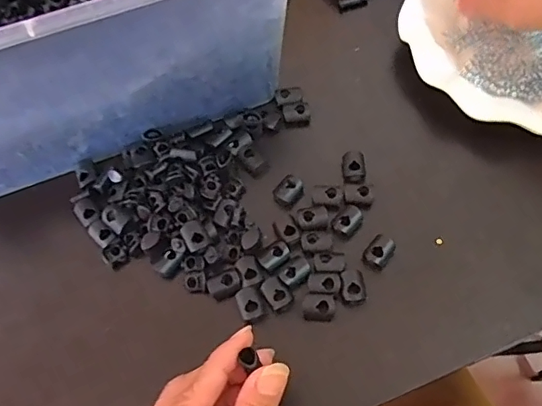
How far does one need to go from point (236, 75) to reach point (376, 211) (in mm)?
132

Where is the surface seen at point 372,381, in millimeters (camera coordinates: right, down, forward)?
(62, 109, 310)

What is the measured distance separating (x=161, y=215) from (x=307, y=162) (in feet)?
0.357

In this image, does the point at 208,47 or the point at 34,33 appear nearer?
the point at 34,33

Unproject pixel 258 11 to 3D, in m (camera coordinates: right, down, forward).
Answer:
(-0.007, -0.113, 0.305)

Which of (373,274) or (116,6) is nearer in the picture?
(116,6)

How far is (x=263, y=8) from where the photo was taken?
30.4 centimetres

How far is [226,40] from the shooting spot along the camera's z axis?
0.316 meters

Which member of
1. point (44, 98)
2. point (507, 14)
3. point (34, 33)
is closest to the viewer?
point (34, 33)

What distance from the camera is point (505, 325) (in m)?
0.306

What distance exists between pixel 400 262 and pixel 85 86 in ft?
0.725

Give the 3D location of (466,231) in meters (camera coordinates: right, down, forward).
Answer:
(0.131, 0.019, 0.336)

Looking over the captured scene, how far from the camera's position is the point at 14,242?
15.20 inches

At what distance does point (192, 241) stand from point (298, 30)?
20.9 cm

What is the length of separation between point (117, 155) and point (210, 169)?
0.071 m

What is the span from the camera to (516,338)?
303 millimetres

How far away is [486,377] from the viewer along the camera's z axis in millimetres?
952

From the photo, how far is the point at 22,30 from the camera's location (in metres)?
0.248

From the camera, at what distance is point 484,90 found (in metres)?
0.365

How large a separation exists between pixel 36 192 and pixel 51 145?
0.256ft

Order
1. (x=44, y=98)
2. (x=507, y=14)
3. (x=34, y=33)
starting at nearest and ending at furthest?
(x=34, y=33)
(x=44, y=98)
(x=507, y=14)

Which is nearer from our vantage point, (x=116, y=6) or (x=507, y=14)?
(x=116, y=6)

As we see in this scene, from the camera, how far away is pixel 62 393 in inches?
12.55
